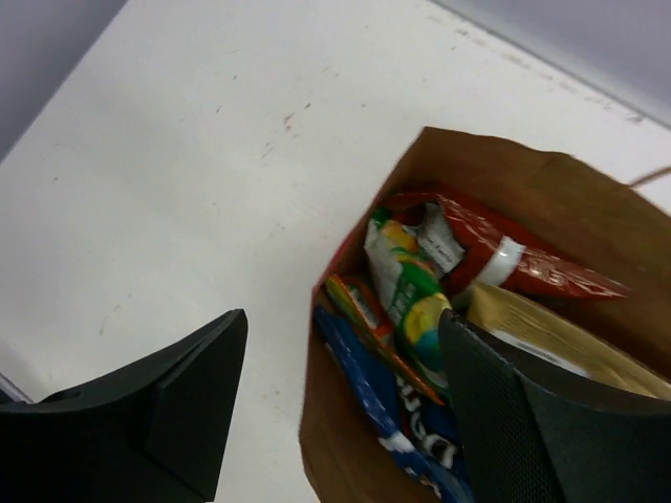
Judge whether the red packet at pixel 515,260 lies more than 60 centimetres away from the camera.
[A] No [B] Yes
A

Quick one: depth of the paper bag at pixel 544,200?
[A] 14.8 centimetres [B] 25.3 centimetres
B

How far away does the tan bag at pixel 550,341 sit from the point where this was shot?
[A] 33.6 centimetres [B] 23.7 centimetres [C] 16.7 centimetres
B

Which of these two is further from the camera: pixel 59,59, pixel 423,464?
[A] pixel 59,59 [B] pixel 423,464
A

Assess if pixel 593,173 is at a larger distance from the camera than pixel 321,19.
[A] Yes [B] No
B

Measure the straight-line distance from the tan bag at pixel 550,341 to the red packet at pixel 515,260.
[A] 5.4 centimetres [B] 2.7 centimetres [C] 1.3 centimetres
A

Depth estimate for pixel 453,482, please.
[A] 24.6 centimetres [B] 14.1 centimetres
A

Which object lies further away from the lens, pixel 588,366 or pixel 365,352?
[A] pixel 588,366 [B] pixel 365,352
B

